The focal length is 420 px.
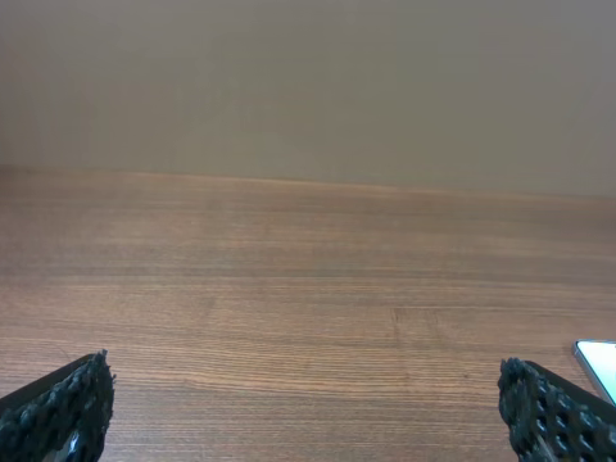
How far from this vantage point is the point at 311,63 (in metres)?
0.551

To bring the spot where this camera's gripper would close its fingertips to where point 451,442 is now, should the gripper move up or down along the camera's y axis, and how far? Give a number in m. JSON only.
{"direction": "down", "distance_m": 0.105}

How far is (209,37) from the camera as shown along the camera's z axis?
21.18 inches

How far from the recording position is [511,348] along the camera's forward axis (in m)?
0.346

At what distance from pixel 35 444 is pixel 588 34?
0.671m

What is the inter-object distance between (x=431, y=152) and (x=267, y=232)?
0.282m

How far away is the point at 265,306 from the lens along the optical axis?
38.0 centimetres

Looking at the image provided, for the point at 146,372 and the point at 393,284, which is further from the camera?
the point at 393,284

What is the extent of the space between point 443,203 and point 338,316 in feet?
0.967

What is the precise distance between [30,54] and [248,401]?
0.550 metres

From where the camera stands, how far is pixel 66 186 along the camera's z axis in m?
0.578

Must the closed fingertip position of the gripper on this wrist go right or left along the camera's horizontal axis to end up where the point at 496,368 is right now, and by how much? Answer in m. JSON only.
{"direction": "right", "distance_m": 0.149}

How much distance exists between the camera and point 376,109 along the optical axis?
22.78 inches

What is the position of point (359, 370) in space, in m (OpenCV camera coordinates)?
(0.040, 0.108, 0.320)

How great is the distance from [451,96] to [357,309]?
35.1 centimetres

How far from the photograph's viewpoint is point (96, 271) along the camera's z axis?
1.359ft

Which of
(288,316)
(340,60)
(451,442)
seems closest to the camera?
(451,442)

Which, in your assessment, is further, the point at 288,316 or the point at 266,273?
the point at 266,273

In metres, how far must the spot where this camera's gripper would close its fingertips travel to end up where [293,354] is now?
0.244

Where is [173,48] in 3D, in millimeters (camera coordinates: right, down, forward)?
(-175, -240, 546)

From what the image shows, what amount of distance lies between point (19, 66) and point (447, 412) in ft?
2.164

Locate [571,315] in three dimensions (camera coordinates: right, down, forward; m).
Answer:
(0.250, 0.080, 0.387)

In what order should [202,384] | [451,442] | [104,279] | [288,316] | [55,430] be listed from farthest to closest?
[104,279]
[288,316]
[202,384]
[451,442]
[55,430]

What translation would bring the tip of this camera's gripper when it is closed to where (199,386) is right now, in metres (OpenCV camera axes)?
(-0.079, 0.078, 0.204)

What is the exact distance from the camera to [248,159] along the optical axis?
62.2 cm

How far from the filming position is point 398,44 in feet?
1.754

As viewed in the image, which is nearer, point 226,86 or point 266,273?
point 266,273
